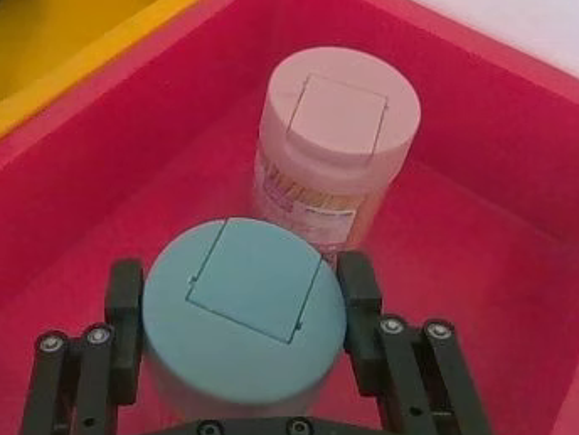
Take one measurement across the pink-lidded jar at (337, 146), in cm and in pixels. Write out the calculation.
True size ≈ 4.8 cm
Edges: (263, 109), (397, 176)
Size in pixels = √((397 - 263)² + (176 - 109)²) = 150 px
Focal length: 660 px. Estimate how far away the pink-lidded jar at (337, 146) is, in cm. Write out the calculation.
Distance = focal length × true size / size in pixels = 660 × 4.8 / 150 = 21.1 cm
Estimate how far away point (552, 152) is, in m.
0.257
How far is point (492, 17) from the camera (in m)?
0.266
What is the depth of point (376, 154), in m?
0.199
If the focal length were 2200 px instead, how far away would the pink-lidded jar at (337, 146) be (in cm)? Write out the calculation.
Distance = focal length × true size / size in pixels = 2200 × 4.8 / 150 = 70.4 cm
